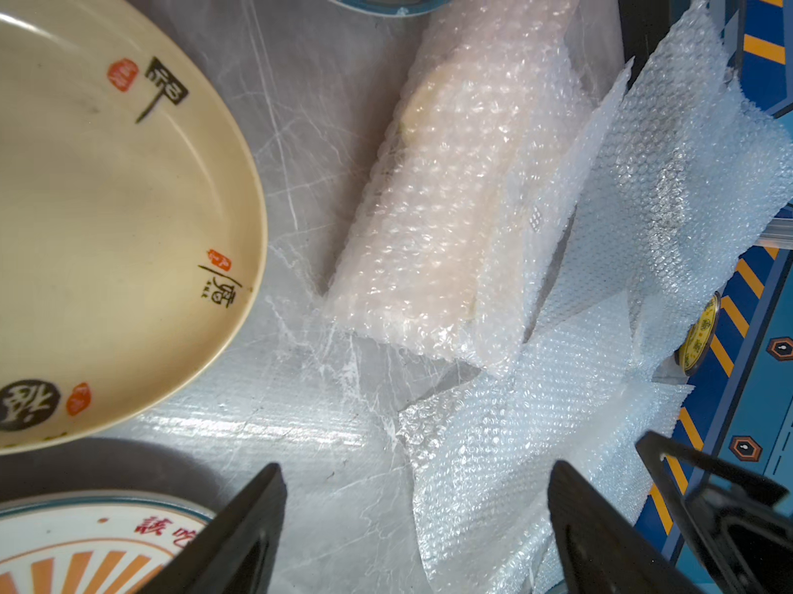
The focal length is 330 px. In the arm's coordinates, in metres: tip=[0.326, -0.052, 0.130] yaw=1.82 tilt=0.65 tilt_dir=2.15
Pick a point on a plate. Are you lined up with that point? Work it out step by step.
Plate: at (111, 231)
Going straight down, the gripper lands at: (298, 340)
Gap right in the image: about -0.067 m
Gap up in the image: about 0.061 m
Image right, in the arm's axes = (cos(yaw), sin(yaw)) = (cos(1.82), sin(1.82)) = (-0.247, 0.969)
Image up, in the arm's axes = (-sin(yaw), cos(yaw)) = (-0.969, -0.247)
Move = gap right * image right + gap up * image up = -0.067 * (-0.247, 0.969) + 0.061 * (-0.969, -0.247) = (-0.043, -0.080) m
New position = tip + move = (0.326, -0.052) + (-0.043, -0.080) = (0.283, -0.132) m
Distance to move = sqrt((-0.043)^2 + (-0.080)^2) = 0.091 m
Lined up (within 0.02 m)? 0.091 >= 0.02, so no
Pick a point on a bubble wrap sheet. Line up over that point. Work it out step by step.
Bubble wrap sheet: at (491, 145)
Going straight down, the gripper lands at: (298, 340)
Gap right in the image: about 0.096 m
Gap up in the image: about 0.096 m
Image right, in the arm's axes = (cos(yaw), sin(yaw)) = (cos(1.82), sin(1.82)) = (-0.247, 0.969)
Image up, in the arm's axes = (-sin(yaw), cos(yaw)) = (-0.969, -0.247)
Move = gap right * image right + gap up * image up = 0.096 * (-0.247, 0.969) + 0.096 * (-0.969, -0.247) = (-0.117, 0.069) m
New position = tip + move = (0.326, -0.052) + (-0.117, 0.069) = (0.209, 0.017) m
Distance to move = sqrt((-0.117)^2 + 0.069^2) = 0.136 m
Lined up before moving (within 0.02 m)? 0.136 >= 0.02, so no
